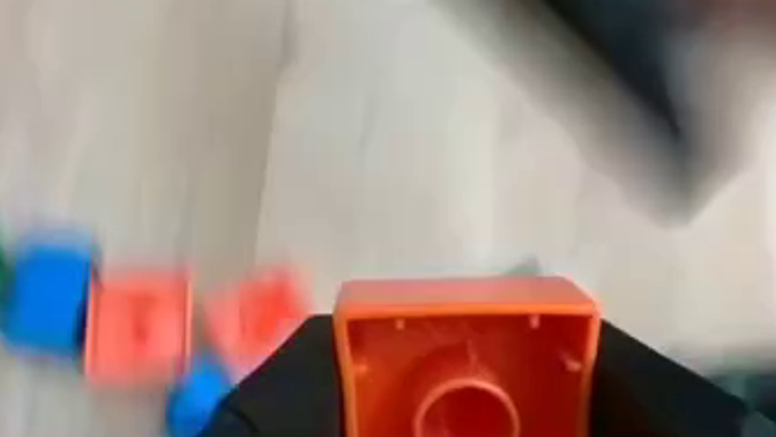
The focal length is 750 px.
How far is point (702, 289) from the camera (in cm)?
33.8
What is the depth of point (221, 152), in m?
0.29
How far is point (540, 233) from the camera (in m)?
0.32
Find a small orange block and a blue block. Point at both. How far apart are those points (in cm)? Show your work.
Small orange block: at (138, 345), depth ~ 24.4 cm
Blue block: at (45, 301), depth ~ 22.8 cm
Offset in the image plane ~ 2.8 cm
Depth offset = 24.4 - 22.8 = 1.6 cm
Distance = sqrt(offset in the image plane**2 + depth offset**2) = sqrt(2.8**2 + 1.6**2) = 3.2 cm
